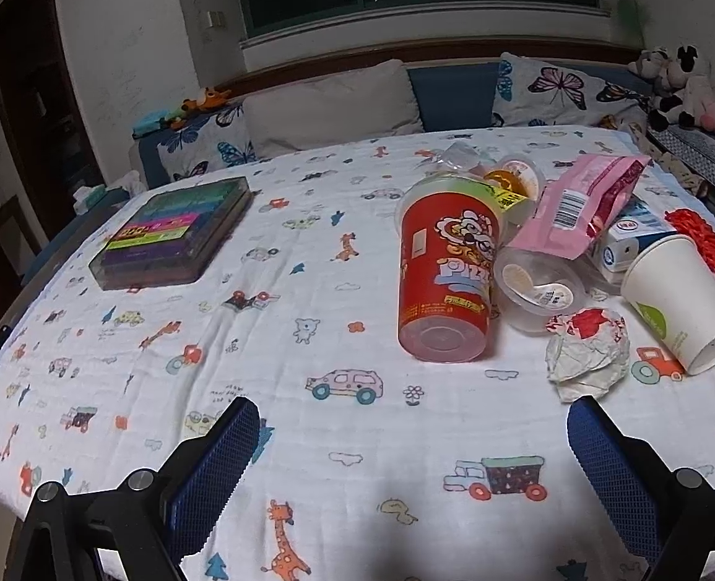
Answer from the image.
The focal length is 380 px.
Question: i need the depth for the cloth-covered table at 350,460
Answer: 0.210 m

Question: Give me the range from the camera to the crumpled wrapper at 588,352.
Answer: 0.181 m

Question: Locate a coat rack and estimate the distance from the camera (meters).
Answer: Not visible

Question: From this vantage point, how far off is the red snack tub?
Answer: 0.224 m

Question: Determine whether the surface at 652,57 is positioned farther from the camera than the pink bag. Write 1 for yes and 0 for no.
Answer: 1

